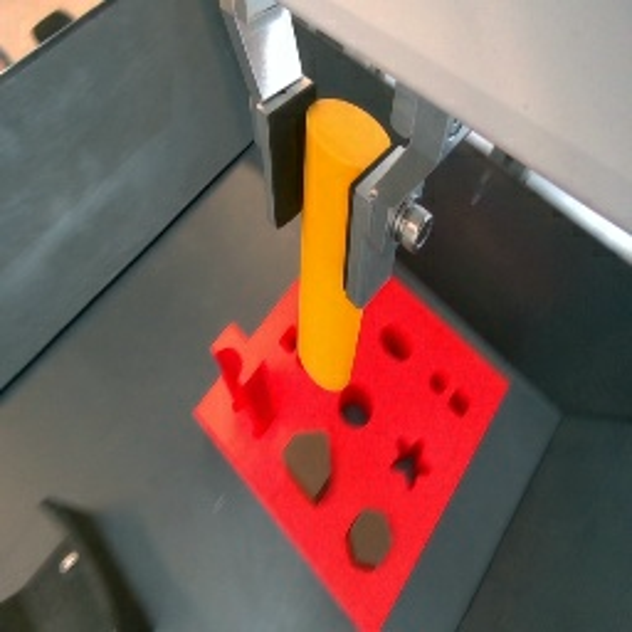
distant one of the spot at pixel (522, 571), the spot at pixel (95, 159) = The spot at pixel (95, 159)
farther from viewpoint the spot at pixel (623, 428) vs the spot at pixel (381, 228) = The spot at pixel (623, 428)
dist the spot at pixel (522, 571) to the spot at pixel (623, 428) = 15 cm
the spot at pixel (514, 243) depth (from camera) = 39 cm
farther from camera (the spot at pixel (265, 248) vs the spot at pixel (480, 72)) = The spot at pixel (265, 248)
